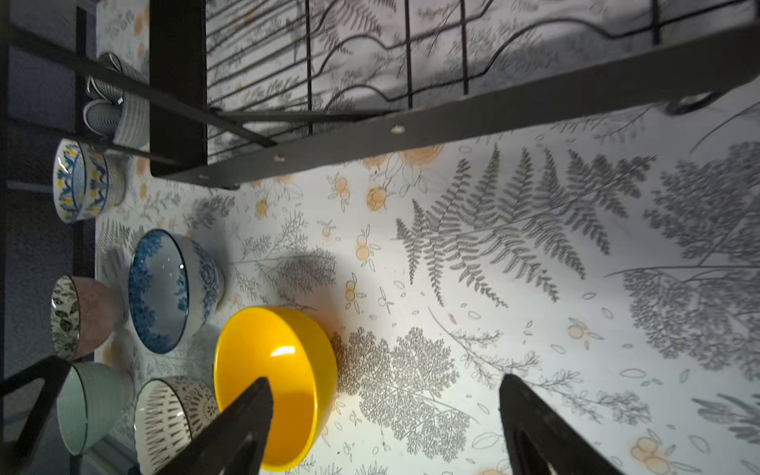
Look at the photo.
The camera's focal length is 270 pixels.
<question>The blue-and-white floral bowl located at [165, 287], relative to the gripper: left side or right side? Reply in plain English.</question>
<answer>Relative to my fingers, the blue-and-white floral bowl located at [165, 287] is on my left.</answer>
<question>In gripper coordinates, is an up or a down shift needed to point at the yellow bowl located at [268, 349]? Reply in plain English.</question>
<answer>In the gripper's frame, the vertical direction toward the yellow bowl located at [268, 349] is down.</answer>
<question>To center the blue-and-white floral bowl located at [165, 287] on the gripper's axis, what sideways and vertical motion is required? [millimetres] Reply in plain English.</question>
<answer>In the gripper's own frame, pointing the fingers straight at the blue-and-white floral bowl located at [165, 287] calls for a shift of 260 mm to the left and 99 mm down.</answer>
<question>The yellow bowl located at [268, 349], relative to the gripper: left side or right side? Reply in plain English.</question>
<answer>Relative to my fingers, the yellow bowl located at [268, 349] is on my left.</answer>
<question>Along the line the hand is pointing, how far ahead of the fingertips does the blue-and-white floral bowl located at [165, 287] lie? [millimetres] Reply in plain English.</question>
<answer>Moving straight along its axis, the tool tip reaches the level of the blue-and-white floral bowl located at [165, 287] after 191 mm.</answer>
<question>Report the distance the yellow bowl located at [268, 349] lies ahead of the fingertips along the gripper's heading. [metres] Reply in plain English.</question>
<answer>The forward offset of the yellow bowl located at [268, 349] from the gripper's fingertips along the gripper's axis is 0.116 m.</answer>
